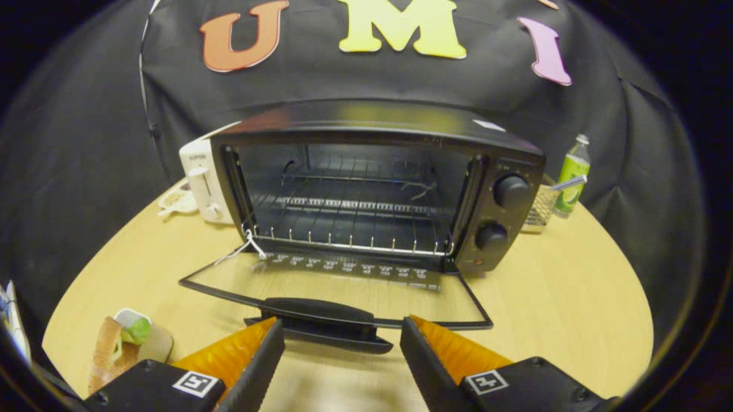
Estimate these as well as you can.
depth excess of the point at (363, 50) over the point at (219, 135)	33 centimetres
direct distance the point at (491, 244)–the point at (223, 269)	34 centimetres
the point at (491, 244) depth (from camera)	24 centimetres
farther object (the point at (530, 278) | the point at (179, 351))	the point at (530, 278)
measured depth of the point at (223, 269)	28 centimetres
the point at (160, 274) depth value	26 centimetres
